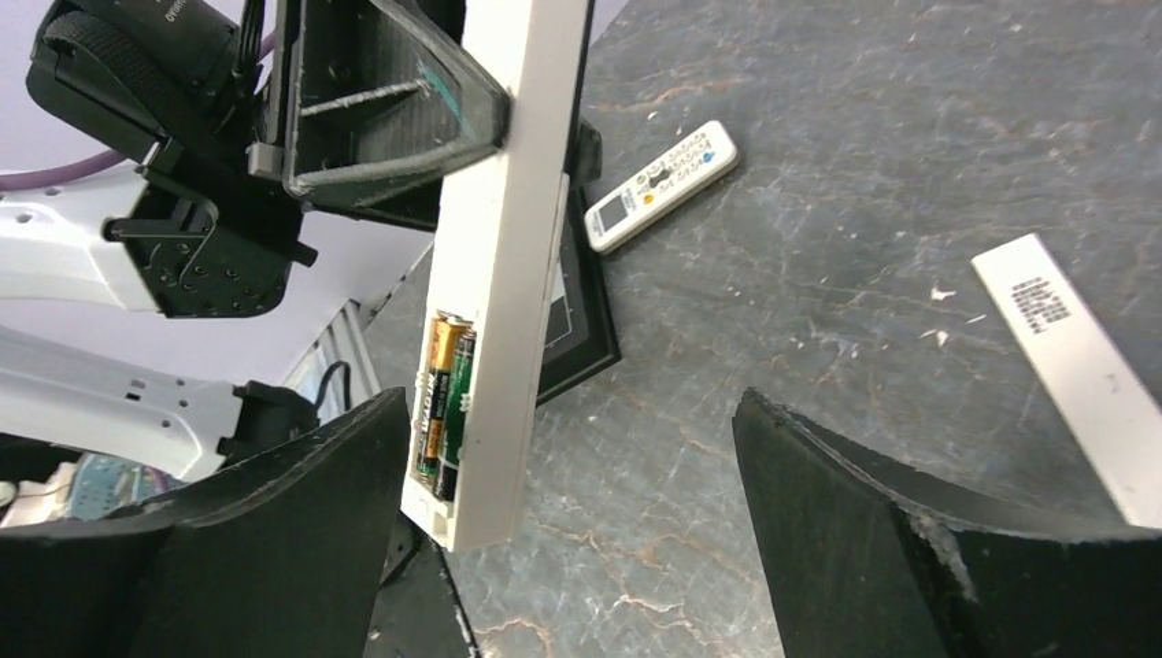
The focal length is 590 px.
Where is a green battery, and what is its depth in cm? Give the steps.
Location: (466, 343)
Opposite edges: (443, 499), (469, 331)
Size in the image = √((469 − 443)² + (499 − 331)²) = 170 px
Actual size ≈ 4.3 cm
Depth = focal length × actual size ÷ size in the image = 590 × 4.3 ÷ 170 = 14.9 cm
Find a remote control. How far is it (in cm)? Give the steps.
Location: (691, 165)
Opposite edges: (588, 236), (729, 138)
Size in the image = √((729 − 588)² + (236 − 138)²) = 172 px
Actual size ≈ 12.9 cm
Depth = focal length × actual size ÷ size in the image = 590 × 12.9 ÷ 172 = 44.2 cm
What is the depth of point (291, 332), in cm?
76.3
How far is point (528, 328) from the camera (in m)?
0.147
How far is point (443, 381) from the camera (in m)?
0.155
